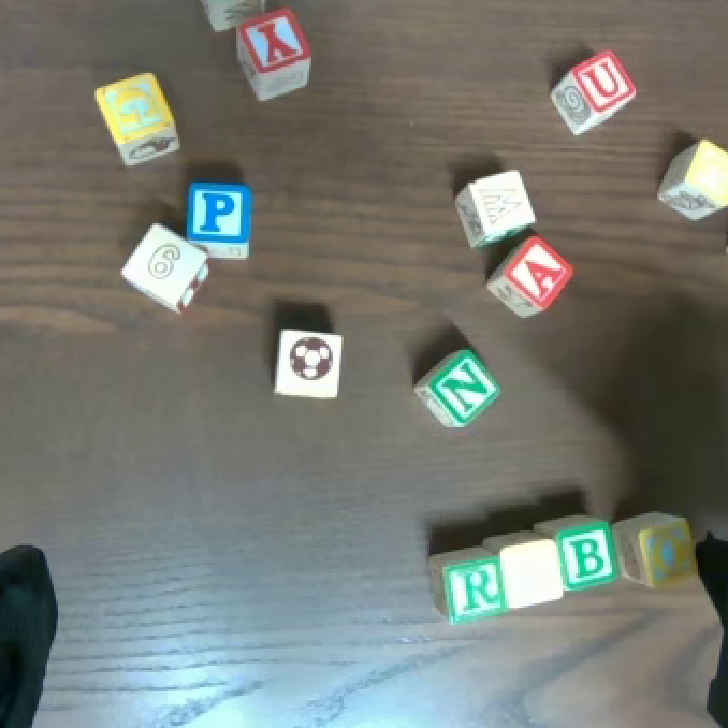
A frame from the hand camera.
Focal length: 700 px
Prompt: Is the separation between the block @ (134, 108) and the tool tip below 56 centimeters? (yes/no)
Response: yes

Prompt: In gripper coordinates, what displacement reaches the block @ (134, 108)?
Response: left: 12.2 centimeters / up: 2.5 centimeters / forward: 28.4 centimeters

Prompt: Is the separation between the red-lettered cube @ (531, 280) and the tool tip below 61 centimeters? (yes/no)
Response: yes

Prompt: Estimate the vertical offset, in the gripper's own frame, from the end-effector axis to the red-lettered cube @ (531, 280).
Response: down: 6.0 centimeters

